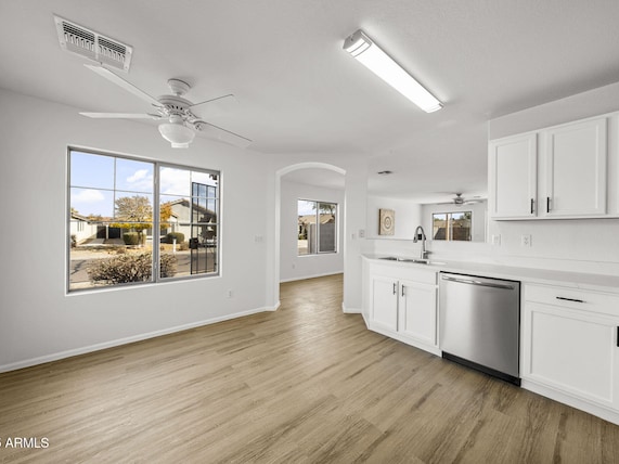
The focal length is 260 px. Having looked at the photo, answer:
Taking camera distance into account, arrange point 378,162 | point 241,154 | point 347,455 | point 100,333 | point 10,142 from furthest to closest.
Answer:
point 378,162 → point 241,154 → point 100,333 → point 10,142 → point 347,455

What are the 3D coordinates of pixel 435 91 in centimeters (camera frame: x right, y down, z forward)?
(115, -128, 232)

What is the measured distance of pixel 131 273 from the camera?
11.1ft

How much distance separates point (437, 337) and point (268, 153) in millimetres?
3587

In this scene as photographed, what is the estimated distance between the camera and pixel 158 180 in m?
3.47

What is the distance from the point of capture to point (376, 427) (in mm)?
1767

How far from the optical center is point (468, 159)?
181 inches

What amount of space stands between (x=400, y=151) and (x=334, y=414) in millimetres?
3721

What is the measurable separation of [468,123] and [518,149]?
746 mm

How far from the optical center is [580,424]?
1762 millimetres

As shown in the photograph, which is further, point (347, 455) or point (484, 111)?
point (484, 111)

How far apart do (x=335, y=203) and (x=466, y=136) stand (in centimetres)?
472

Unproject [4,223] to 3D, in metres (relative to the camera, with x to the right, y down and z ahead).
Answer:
(-2.84, -0.08, 2.52)

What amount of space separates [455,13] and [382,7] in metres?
0.44

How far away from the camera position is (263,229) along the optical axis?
440 cm

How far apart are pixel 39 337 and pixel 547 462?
14.0ft

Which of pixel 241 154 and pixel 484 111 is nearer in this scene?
pixel 484 111

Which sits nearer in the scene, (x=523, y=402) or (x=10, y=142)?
(x=523, y=402)

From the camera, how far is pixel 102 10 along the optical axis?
1529 millimetres

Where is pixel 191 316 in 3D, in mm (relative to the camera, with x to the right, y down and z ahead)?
(-1618, 1154, 3632)

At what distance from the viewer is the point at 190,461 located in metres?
1.53

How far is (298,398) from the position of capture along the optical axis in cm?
209

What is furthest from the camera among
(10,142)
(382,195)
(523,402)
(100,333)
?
(382,195)
